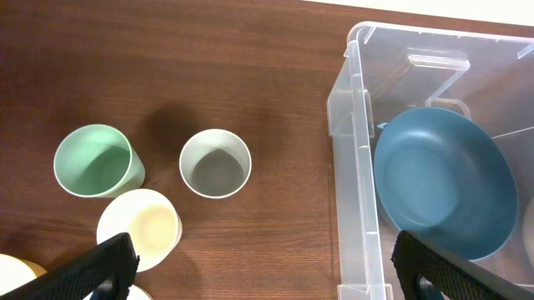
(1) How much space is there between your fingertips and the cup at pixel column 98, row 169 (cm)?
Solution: Distance is 33.1 cm.
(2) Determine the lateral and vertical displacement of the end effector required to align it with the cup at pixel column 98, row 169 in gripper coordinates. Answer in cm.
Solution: You'd move 21.6 cm to the left and 10.2 cm down.
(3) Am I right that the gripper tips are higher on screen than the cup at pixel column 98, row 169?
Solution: No.
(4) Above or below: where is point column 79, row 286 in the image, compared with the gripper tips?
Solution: Point column 79, row 286 appears below the gripper tips in the image.
